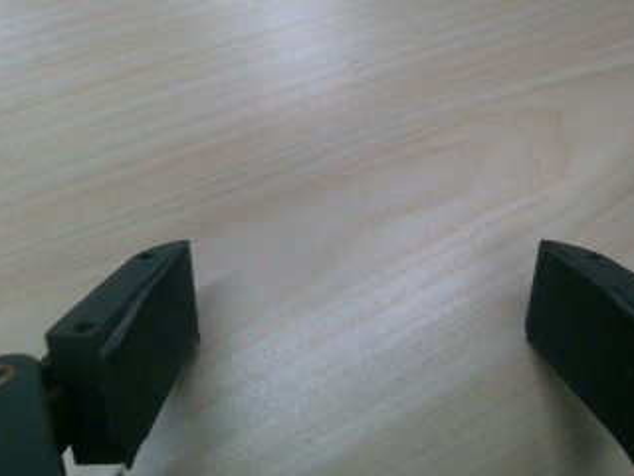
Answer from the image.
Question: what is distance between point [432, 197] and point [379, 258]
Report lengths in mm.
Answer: 27 mm

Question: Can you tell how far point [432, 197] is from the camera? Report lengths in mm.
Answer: 128 mm

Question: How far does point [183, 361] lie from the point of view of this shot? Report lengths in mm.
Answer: 96 mm

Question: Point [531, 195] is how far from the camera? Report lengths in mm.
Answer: 129 mm

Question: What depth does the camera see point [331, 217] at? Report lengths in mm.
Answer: 125 mm

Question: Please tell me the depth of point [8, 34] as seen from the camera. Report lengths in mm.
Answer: 163 mm

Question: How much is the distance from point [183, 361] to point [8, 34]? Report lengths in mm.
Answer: 152 mm

